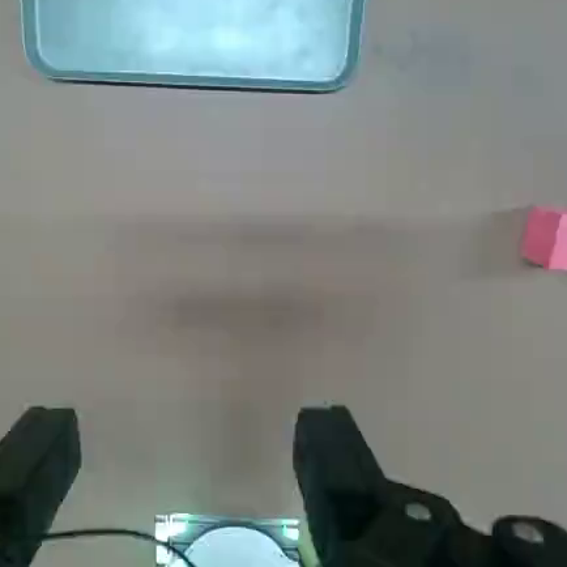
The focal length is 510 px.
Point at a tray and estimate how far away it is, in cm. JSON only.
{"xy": [192, 13], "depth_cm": 52.2}
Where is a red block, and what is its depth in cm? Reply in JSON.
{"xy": [563, 239], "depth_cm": 51.6}
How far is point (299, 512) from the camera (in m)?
0.687
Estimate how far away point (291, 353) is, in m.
0.623
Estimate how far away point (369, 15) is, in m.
0.518
